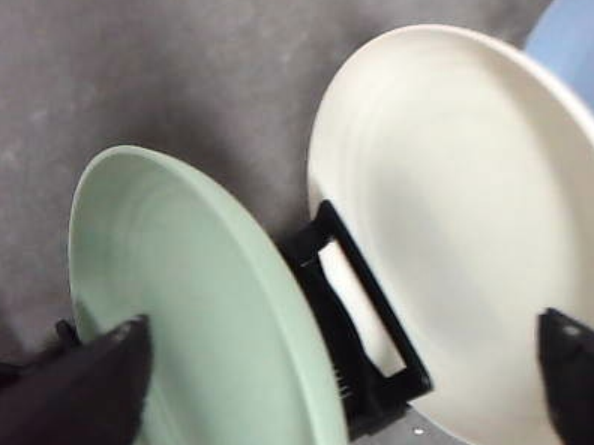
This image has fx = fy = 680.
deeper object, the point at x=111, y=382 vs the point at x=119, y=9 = the point at x=119, y=9
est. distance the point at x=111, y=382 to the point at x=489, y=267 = 24.8 cm
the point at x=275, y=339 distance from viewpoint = 24.5 cm
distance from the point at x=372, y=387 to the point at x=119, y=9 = 30.2 cm
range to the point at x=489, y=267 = 32.8 cm
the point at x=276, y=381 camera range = 25.2 cm
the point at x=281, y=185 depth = 43.4 cm
